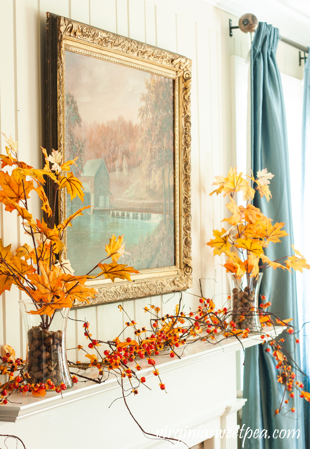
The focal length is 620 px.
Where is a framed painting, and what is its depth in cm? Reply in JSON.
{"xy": [122, 154], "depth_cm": 196.5}
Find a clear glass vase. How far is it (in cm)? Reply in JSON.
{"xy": [45, 345], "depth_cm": 158.7}
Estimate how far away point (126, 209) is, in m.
1.980
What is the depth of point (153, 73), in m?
2.062
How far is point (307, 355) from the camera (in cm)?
262.5
